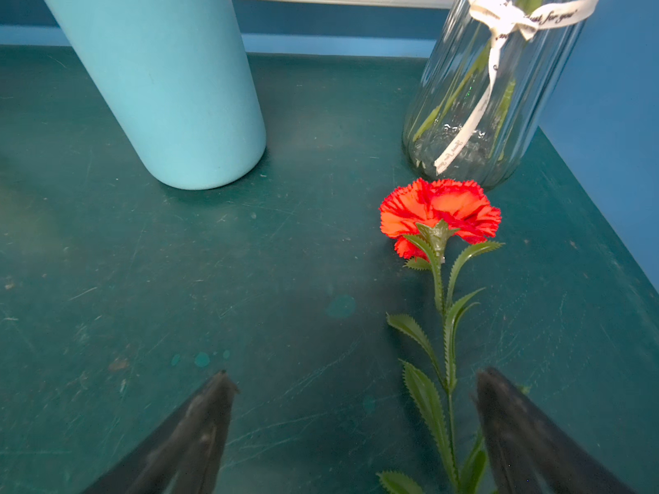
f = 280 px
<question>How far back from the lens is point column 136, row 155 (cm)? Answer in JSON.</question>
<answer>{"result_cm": 25.6}</answer>
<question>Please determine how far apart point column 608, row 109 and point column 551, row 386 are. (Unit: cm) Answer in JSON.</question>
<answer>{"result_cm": 27.4}</answer>
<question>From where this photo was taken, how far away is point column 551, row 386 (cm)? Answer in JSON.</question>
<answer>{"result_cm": 16.2}</answer>
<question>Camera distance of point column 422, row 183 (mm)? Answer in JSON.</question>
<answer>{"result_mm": 169}</answer>
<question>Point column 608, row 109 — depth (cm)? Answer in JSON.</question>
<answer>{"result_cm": 25.6}</answer>
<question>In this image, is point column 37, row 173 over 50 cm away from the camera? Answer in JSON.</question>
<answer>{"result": false}</answer>
